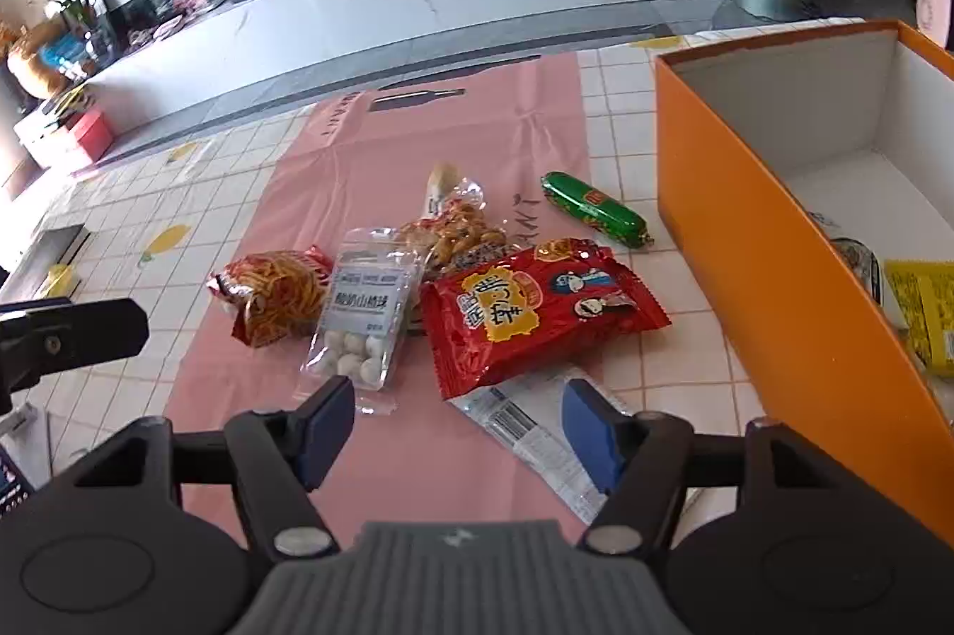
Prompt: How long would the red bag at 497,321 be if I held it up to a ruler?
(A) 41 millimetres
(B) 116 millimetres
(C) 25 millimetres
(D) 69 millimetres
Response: (B)

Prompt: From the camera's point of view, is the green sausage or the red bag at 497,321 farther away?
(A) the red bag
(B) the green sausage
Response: (B)

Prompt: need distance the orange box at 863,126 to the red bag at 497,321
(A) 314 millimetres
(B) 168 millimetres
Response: (A)

